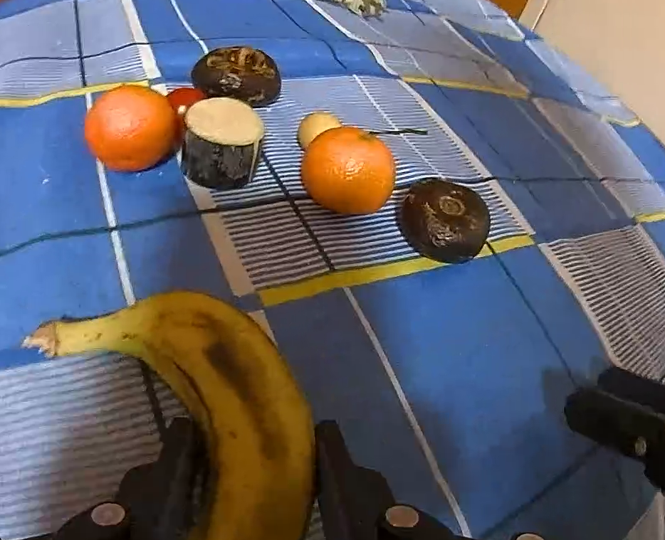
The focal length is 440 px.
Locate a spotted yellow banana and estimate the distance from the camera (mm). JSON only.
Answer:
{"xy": [235, 426], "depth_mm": 102}

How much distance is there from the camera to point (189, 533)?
8.9 cm

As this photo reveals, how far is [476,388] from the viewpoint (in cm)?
15.9

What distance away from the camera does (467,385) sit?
158 mm

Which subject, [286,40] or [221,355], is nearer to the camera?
[221,355]

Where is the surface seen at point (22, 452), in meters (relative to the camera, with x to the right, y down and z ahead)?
(-0.087, 0.052, 0.094)

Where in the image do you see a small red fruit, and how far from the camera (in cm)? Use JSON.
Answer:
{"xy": [186, 98], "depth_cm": 18.1}

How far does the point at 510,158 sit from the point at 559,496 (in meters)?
0.222

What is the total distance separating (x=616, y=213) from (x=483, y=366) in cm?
24.4

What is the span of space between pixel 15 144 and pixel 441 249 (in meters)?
0.202

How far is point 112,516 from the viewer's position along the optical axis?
0.211ft

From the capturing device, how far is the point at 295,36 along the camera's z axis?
29.8 centimetres

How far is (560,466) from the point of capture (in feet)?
0.484

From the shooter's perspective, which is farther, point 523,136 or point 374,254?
point 523,136

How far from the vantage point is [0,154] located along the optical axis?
0.512 ft

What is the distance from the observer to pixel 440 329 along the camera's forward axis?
6.72 inches

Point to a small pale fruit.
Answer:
[318,129]

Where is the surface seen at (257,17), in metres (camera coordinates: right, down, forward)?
(-0.050, -0.204, 0.306)

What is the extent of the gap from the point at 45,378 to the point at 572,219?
306 mm

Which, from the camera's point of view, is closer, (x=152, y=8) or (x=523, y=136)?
(x=152, y=8)
